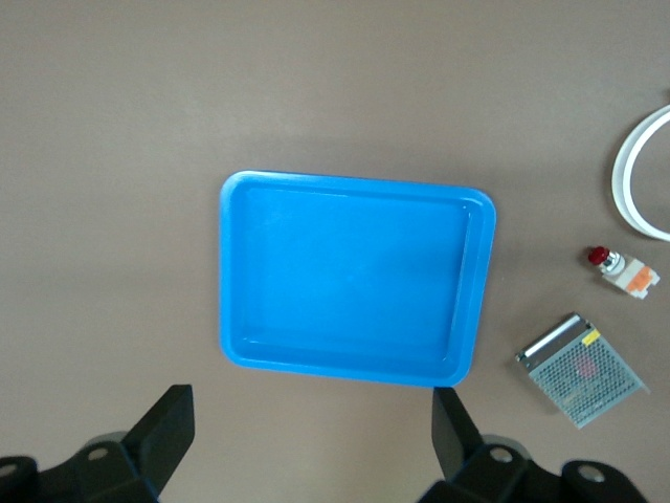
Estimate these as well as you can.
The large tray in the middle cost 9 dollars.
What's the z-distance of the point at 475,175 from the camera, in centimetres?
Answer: around 50.0 centimeters
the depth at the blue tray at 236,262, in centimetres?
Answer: around 52.9 centimeters
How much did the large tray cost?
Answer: 9 dollars
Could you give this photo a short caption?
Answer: Empty blue tray beside electrical parts
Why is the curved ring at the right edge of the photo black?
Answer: It isn't black; it's white.
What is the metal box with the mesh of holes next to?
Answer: It is next to a small part with a red knob, to the right of the tray.
